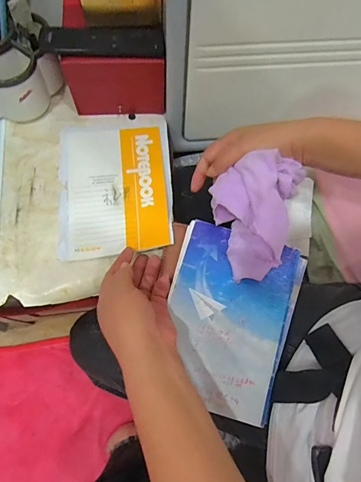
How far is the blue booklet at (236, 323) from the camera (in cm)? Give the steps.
Edge pixels: (288, 246), (244, 423)
True size parallel to the image plane ≈ 21.5 cm
Size in pixels = √((288 − 244)² + (423 − 246)²) = 182 px
Focal length ≈ 340 px
Distance = focal length × true size ÷ size in pixels = 340 × 21.5 ÷ 182 = 40.2 cm
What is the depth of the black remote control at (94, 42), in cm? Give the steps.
Edge pixels: (38, 41), (164, 43)
True size parallel to the image plane ≈ 15.5 cm
Size in pixels = √((164 − 38)² + (43 − 41)²) = 126 px
Distance = focal length × true size ÷ size in pixels = 340 × 15.5 ÷ 126 = 41.8 cm
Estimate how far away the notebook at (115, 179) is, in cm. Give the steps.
Edge pixels: (110, 116), (109, 256)
True size parallel to the image plane ≈ 19.8 cm
Size in pixels = √((110 − 109)² + (256 − 116)²) = 140 px
Distance = focal length × true size ÷ size in pixels = 340 × 19.8 ÷ 140 = 48.1 cm
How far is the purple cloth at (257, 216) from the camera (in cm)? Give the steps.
Edge pixels: (274, 150), (236, 282)
True size parallel to the image plane ≈ 16.1 cm
Size in pixels = √((274 − 236)² + (282 − 150)²) = 137 px
Distance = focal length × true size ÷ size in pixels = 340 × 16.1 ÷ 137 = 40.0 cm
